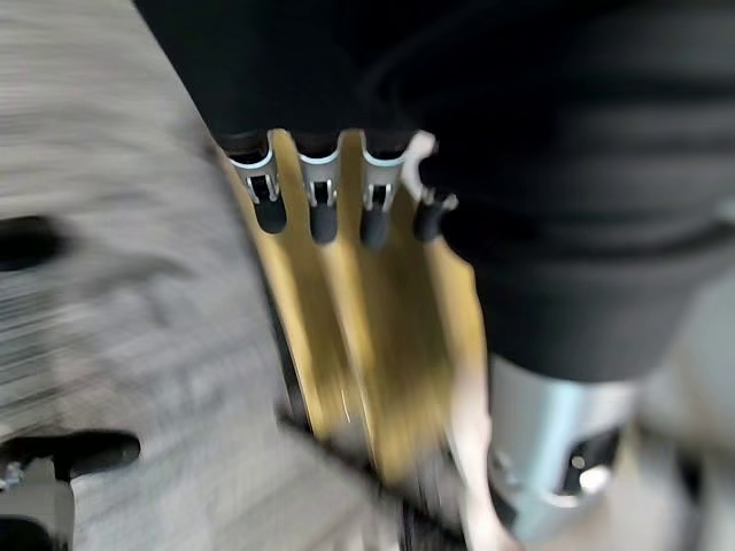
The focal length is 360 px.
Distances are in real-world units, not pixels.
| point-to-point distance the spot at pixel <330, 364>–the spot at pixel <533, 512> | 0.503 m |
| the spot at pixel <330, 364> depth from viewpoint | 0.664 m |
| camera-to-spot at pixel <530, 340> distance | 0.131 m |
| distance from camera to the spot at pixel <315, 39> | 0.064 m |
| more distant: the spot at pixel <77, 427> or the spot at pixel <693, 114> | The spot at pixel <77, 427> |
